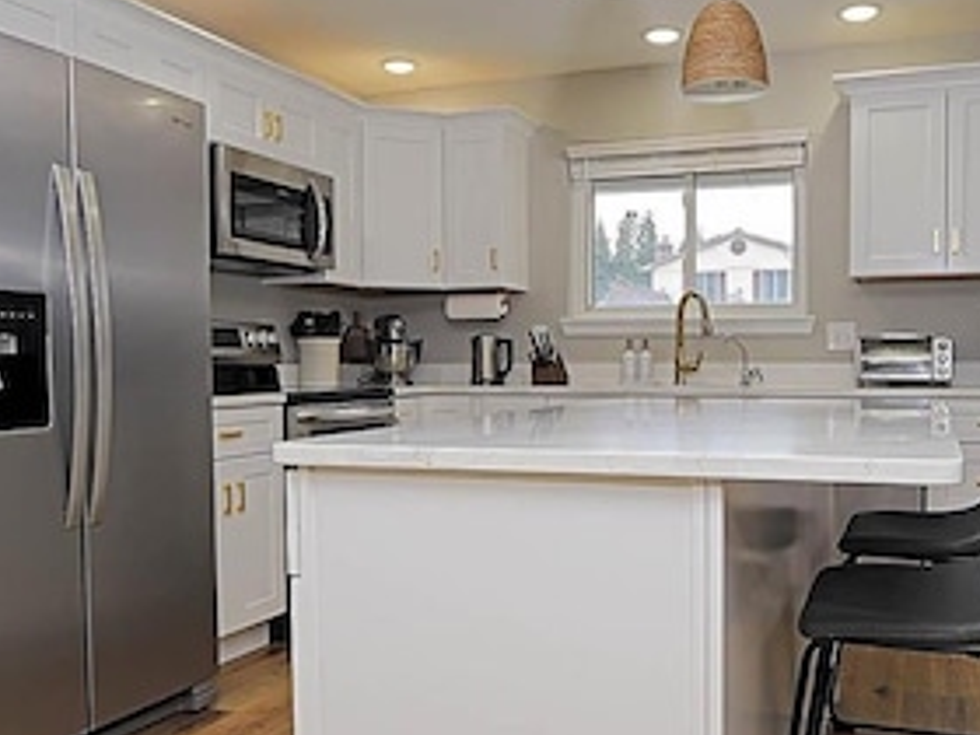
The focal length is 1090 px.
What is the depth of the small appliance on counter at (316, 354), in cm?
491.0
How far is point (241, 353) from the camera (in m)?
4.238
